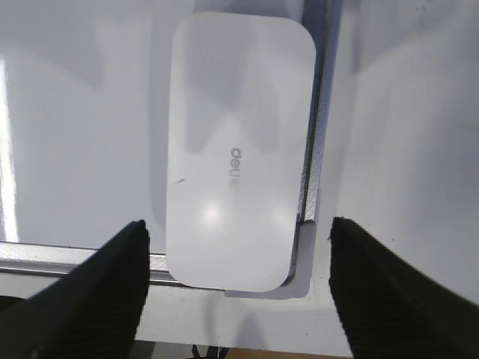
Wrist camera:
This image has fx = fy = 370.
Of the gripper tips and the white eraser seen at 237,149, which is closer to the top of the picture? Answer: The white eraser seen at 237,149
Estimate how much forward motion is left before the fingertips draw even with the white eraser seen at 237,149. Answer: Approximately 0.05m
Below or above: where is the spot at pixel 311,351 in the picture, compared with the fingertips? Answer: Below
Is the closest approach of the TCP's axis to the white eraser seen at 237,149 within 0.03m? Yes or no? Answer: Yes
